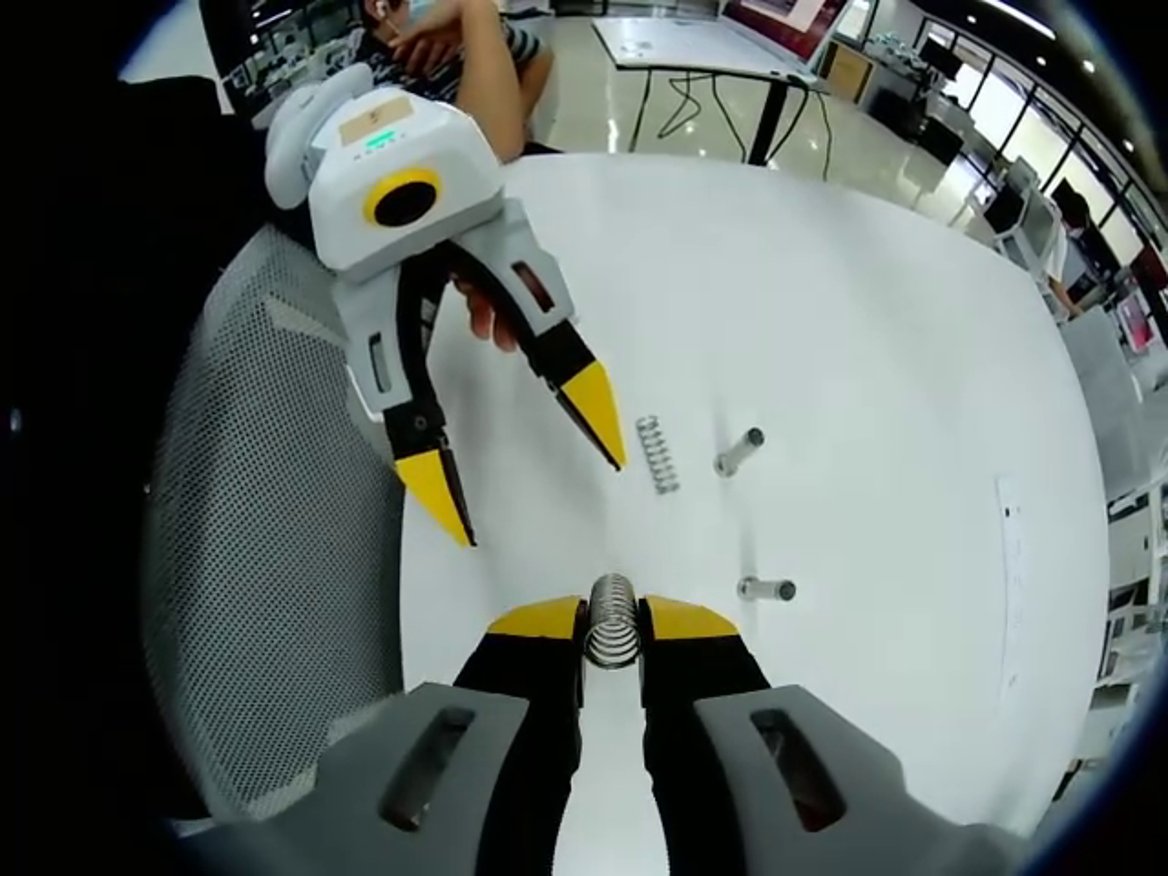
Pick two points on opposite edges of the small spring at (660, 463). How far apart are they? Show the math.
Physical span ≈ 5.5 cm
Edge pixels: (645, 416), (669, 491)
Apparent span = √((669 − 645)² + (491 − 416)²) = 79 px
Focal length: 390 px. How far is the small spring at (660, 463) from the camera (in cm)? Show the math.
Depth = focal length × physical span ÷ apparent span = 390 × 5.5 ÷ 79 = 27.2 cm
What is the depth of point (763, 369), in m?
0.287
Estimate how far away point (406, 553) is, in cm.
23.6
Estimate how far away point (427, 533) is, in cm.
24.1
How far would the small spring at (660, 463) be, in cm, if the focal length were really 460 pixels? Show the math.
Depth = focal length × physical span ÷ apparent span = 460 × 5.5 ÷ 79 = 32.0 cm
